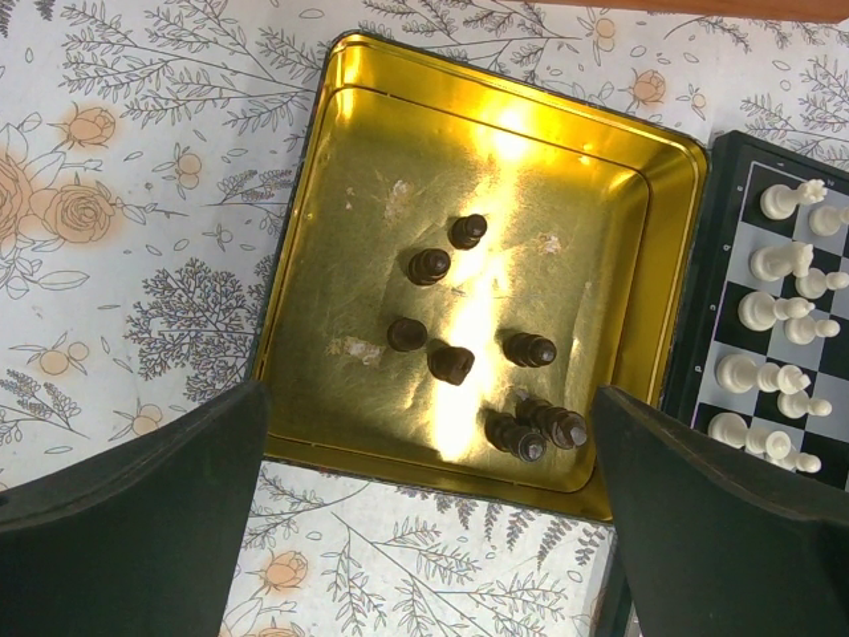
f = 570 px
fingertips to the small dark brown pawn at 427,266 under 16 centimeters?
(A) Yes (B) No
(A)
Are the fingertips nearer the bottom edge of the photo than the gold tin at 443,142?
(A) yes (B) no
(A)
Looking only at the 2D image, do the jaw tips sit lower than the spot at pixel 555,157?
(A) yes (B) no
(A)
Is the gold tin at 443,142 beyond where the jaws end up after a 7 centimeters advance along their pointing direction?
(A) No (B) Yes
(B)
